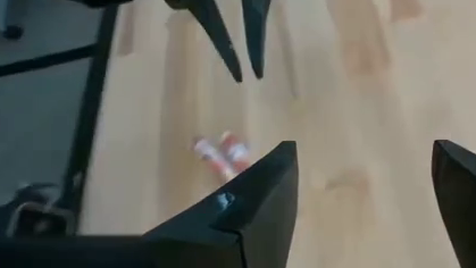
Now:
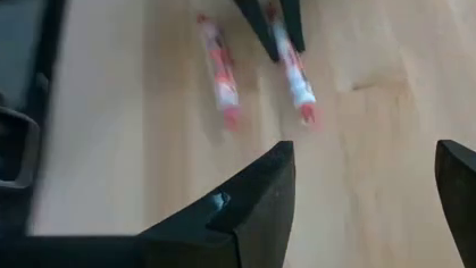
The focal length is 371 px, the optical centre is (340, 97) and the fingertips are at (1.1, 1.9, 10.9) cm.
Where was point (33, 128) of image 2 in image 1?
[70, 223]
